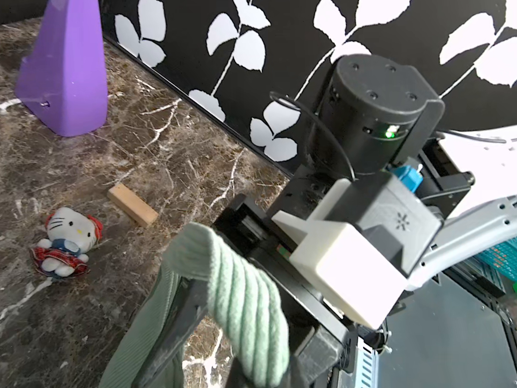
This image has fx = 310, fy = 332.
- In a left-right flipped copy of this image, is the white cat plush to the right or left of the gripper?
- right
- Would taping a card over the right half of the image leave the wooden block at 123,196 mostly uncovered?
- yes
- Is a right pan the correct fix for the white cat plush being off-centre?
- no
